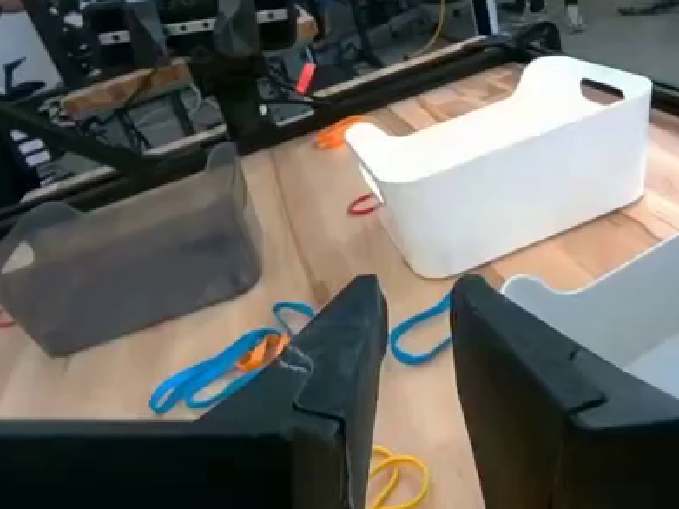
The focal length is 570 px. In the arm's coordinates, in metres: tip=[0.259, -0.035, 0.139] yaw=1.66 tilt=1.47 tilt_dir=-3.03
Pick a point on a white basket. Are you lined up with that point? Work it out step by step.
White basket: pixel (502, 176)
Spot straight below the gripper: below the image
Offset right in the image ≈ 0.047 m
Offset up in the image ≈ 0.237 m
Image right, in the arm's axes = (cos(yaw), sin(yaw)) = (cos(1.66), sin(1.66)) = (-0.089, 0.996)
Image up, in the arm's axes = (-sin(yaw), cos(yaw)) = (-0.996, -0.089)
Move = offset right × image right + offset up × image up = 0.047 × (-0.089, 0.996) + 0.237 × (-0.996, -0.089) = (-0.240, 0.026) m
Goal = tip + move = (0.259, -0.035) + (-0.240, 0.026) = (0.019, -0.009) m
Length of the move = √((-0.240)² + 0.026²) = 0.241 m
Lined up (within 0.02 m)? 0.241 ≥ 0.02, so no
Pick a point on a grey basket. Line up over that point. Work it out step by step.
Grey basket: pixel (136, 263)
Spot straight below the gripper: below the image
Offset right in the image ≈ -0.211 m
Offset up in the image ≈ 0.253 m
Image right, in the arm's axes = (cos(yaw), sin(yaw)) = (cos(1.66), sin(1.66)) = (-0.089, 0.996)
Image up, in the arm's axes = (-sin(yaw), cos(yaw)) = (-0.996, -0.089)
Move = offset right × image right + offset up × image up = -0.211 × (-0.089, 0.996) + 0.253 × (-0.996, -0.089) = (-0.233, -0.233) m
Goal = tip + move = (0.259, -0.035) + (-0.233, -0.233) = (0.026, -0.268) m
Length of the move = √((-0.233)² + (-0.233)²) = 0.330 m
Lined up before the move (within 0.02 m)? 0.330 ≥ 0.02, so no
